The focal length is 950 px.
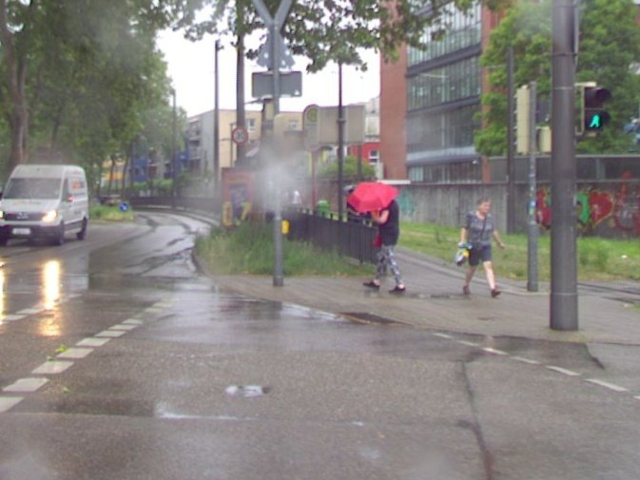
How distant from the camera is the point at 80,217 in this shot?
3169cm

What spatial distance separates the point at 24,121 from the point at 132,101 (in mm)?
8344

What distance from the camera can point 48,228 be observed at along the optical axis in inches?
1112

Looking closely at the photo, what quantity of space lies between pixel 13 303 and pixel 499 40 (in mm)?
32330

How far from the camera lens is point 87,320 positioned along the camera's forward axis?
11455mm

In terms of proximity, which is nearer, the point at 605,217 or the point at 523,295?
the point at 523,295

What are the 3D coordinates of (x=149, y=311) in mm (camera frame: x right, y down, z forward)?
(-2308, 937, 12680)

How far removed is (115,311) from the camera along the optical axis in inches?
492

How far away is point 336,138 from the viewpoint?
71.3ft

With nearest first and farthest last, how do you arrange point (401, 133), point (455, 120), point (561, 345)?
point (561, 345)
point (455, 120)
point (401, 133)

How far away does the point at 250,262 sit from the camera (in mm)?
19282

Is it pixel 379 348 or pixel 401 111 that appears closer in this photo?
pixel 379 348

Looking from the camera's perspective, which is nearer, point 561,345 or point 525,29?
point 561,345

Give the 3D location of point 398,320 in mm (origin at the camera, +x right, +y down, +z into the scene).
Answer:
(972, 989, 12378)

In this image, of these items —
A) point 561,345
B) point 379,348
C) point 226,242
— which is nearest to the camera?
point 561,345

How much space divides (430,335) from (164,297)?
4.71 meters

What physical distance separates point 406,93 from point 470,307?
57846 millimetres

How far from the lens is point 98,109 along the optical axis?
1780 inches

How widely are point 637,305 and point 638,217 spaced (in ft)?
48.3

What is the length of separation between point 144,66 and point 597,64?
22535 millimetres

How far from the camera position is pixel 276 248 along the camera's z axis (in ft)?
65.2

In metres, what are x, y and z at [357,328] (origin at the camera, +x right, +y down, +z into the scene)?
(0.44, 1.09, 12.38)

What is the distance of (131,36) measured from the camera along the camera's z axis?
44.2 meters
